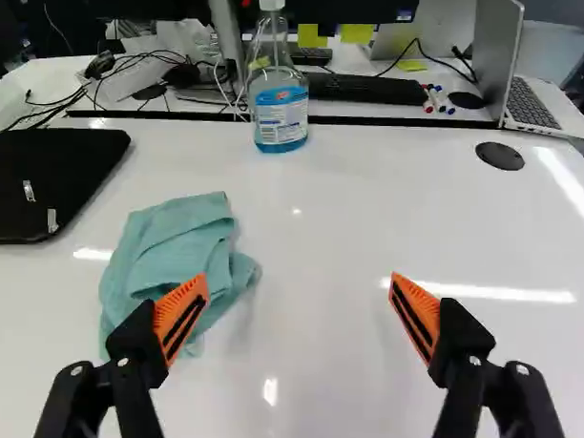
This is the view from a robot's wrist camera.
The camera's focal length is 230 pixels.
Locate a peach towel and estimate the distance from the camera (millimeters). The camera can't see the peach towel from here.
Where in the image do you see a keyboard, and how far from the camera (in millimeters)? (368, 89), 573 mm
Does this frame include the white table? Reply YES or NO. YES
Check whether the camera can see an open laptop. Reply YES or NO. YES
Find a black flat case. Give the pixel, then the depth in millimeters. (49, 182), 347 mm
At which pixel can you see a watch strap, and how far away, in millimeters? I'd need a view that shows the watch strap, and this one doesn't.
